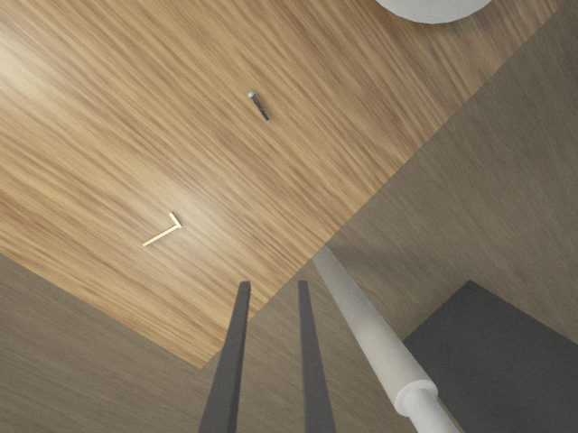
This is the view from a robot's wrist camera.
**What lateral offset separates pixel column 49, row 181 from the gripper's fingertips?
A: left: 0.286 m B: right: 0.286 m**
A

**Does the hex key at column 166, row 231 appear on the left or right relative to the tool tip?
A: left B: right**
A

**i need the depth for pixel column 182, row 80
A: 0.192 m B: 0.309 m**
B

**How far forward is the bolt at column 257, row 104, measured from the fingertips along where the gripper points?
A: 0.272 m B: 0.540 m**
A

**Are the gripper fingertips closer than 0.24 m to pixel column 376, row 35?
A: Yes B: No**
B

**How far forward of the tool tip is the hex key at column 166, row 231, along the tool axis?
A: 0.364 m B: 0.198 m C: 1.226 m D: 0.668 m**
B

